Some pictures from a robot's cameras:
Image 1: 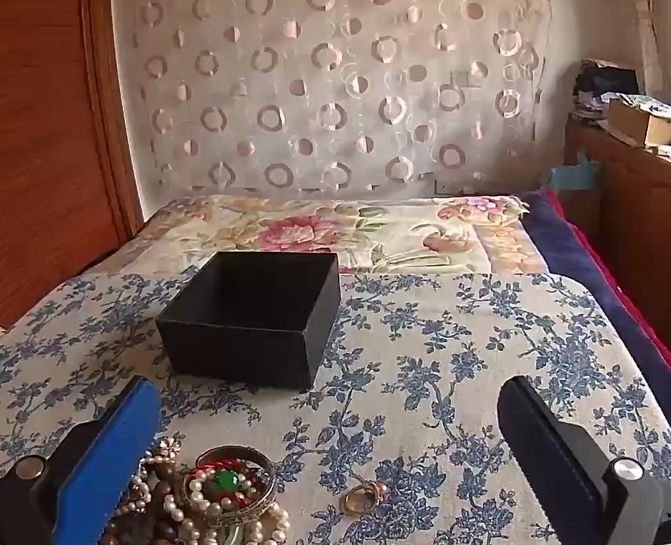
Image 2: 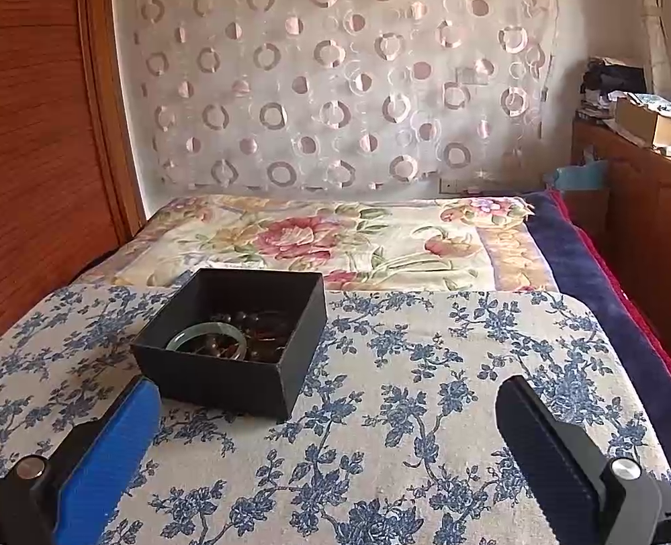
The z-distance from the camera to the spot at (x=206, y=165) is 222.0 cm.
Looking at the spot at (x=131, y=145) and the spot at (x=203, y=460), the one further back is the spot at (x=131, y=145).
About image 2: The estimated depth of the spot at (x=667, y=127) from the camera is 114.6 cm.
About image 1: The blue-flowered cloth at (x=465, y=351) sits 34.2 cm from the camera.
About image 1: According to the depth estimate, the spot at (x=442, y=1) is 170.0 cm from the camera.
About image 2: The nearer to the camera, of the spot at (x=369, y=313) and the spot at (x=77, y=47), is the spot at (x=369, y=313).
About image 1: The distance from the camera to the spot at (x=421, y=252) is 115.9 cm.
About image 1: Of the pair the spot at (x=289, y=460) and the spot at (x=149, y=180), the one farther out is the spot at (x=149, y=180).
